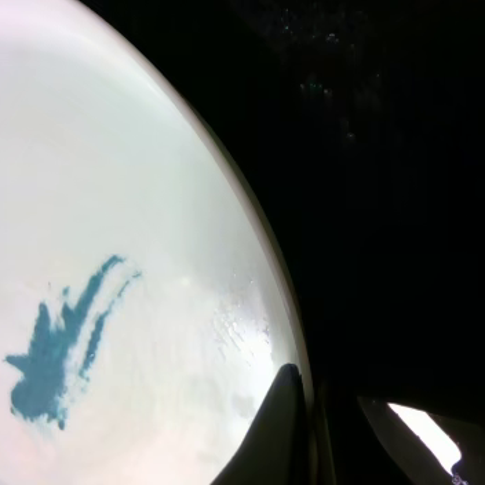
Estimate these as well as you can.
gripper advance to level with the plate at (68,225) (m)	0.030
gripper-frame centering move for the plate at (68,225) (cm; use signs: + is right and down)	(-5.8, -2.7)
